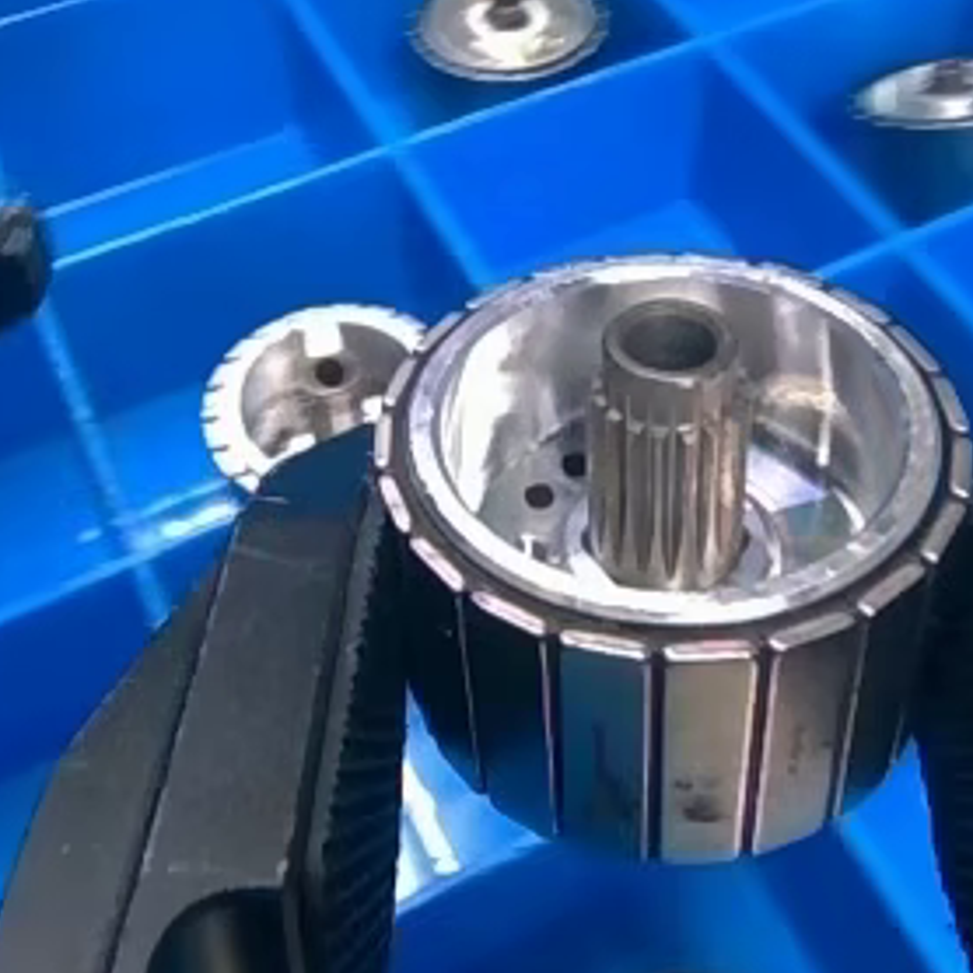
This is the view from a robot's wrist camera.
<question>is the metal roller thinner than 7 cm across</question>
<answer>yep</answer>
